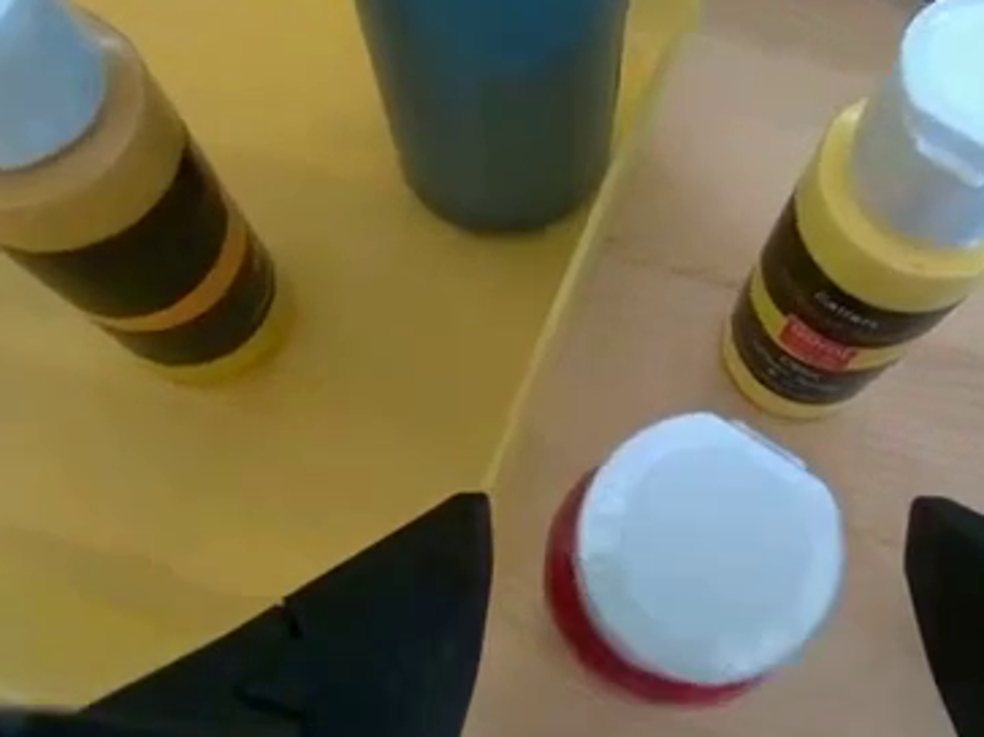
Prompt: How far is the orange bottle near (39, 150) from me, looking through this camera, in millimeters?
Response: 111 mm

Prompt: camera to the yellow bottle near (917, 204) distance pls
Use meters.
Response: 0.12 m

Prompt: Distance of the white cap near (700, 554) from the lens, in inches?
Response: 3 in

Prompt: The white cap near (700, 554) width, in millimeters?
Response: 26 mm

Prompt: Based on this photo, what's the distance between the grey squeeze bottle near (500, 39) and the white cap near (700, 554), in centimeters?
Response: 9 cm

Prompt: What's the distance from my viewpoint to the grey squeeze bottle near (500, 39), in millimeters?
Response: 140 mm

